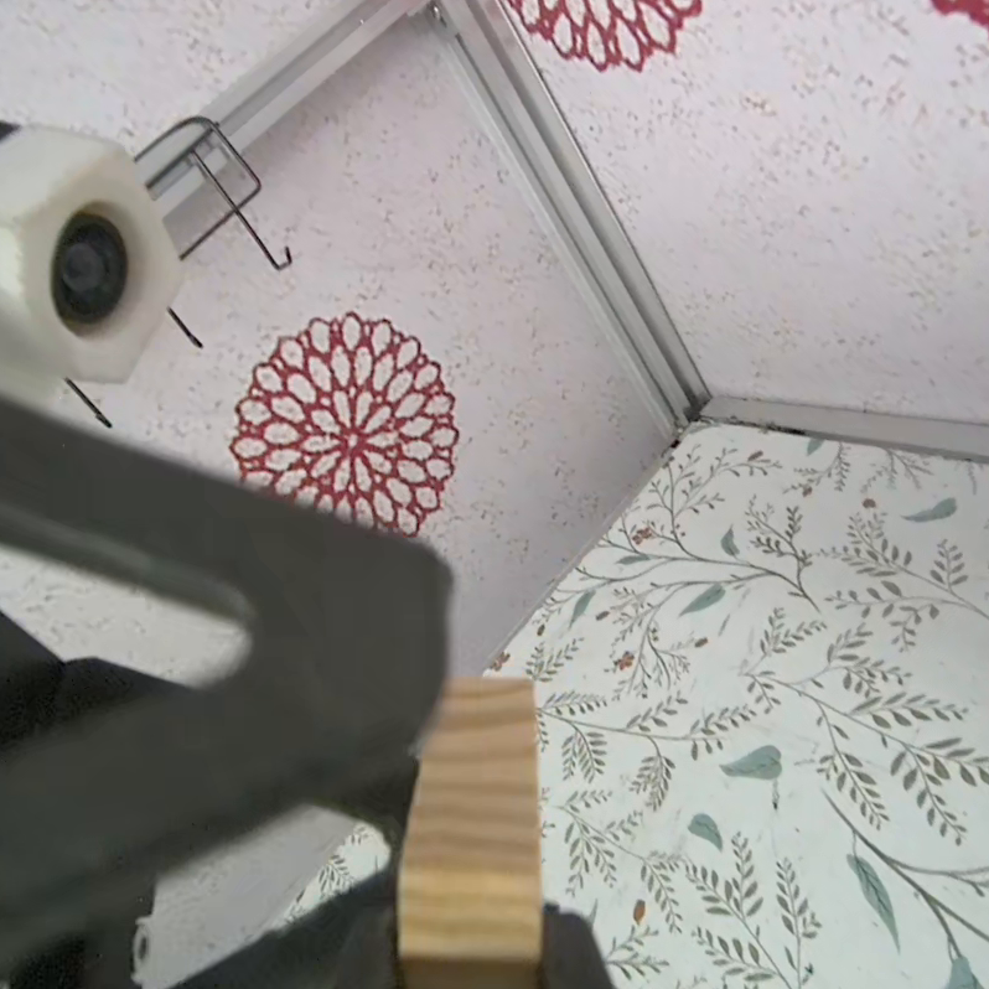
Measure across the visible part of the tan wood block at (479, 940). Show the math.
True size: about 1.4 cm
Endpoints: (399, 939), (542, 942)
Size in the image = sqrt((542 - 399)^2 + (942 - 939)^2) = 143 px
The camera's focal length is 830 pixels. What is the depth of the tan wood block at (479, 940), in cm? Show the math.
Distance from the camera = focal length * true size / size in the image = 830 * 1.4 / 143 = 8.1 cm
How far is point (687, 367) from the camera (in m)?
0.700
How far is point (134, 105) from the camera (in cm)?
50.2
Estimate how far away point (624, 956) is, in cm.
38.7
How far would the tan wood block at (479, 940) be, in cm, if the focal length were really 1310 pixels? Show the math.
Distance from the camera = focal length * true size / size in the image = 1310 * 1.4 / 143 = 12.8 cm
